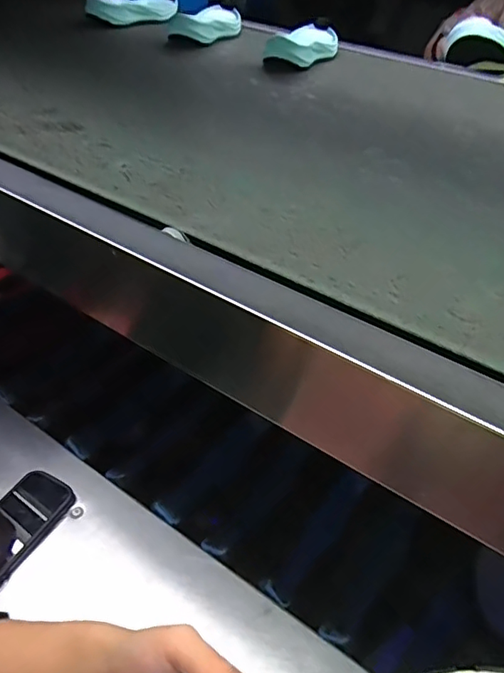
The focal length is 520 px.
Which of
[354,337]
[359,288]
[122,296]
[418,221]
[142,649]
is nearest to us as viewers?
[142,649]

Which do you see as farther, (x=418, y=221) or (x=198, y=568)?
(x=198, y=568)

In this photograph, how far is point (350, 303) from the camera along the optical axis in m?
0.383

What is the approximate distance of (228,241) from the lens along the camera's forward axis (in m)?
0.432

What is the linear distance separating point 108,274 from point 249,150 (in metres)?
0.318

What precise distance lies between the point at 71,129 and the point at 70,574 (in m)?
0.527

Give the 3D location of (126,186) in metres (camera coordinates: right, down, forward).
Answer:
(-0.119, -0.141, 0.496)

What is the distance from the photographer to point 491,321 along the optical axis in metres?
0.375

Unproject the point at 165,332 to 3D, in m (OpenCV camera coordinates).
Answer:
(-0.127, -0.005, 0.758)

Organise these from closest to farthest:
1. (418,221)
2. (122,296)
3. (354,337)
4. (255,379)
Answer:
(354,337), (418,221), (255,379), (122,296)

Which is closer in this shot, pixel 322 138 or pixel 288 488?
pixel 322 138

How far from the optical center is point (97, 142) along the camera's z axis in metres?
0.564

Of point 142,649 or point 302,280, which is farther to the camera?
point 302,280

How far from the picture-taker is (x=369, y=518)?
72.0cm

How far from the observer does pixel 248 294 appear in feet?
1.243

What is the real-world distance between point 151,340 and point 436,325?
484 mm

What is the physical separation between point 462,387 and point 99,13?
3.147 ft

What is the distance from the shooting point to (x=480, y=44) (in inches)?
37.81

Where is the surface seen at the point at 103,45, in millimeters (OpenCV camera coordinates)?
(-261, -507, 937)

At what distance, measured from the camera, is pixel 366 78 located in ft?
2.773

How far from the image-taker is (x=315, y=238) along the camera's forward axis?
44.4cm

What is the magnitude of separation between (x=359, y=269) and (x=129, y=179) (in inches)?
9.61

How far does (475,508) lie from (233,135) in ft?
1.807
